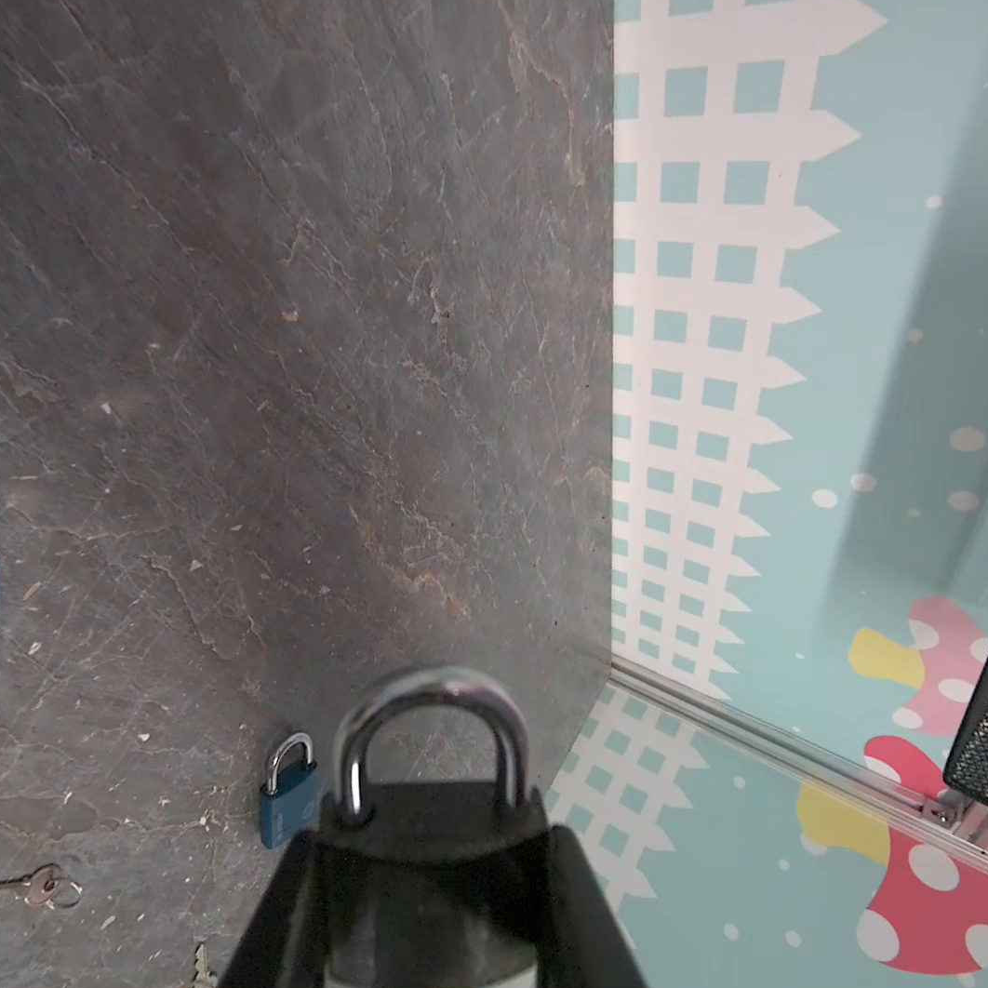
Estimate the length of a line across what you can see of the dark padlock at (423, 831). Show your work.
Actual size ≈ 3.1 cm
Edges: (319, 841), (547, 821)
Size in pixels = √((547 − 319)² + (841 − 821)²) = 229 px
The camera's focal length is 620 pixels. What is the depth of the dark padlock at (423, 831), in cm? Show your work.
Distance from the camera = focal length × actual size ÷ size in pixels = 620 × 3.1 ÷ 229 = 8.4 cm
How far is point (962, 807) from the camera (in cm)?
70.9
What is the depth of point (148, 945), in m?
0.317
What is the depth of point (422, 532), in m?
0.415
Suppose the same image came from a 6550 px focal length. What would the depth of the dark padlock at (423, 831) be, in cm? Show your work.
Distance from the camera = focal length × actual size ÷ size in pixels = 6550 × 3.1 ÷ 229 = 88.7 cm
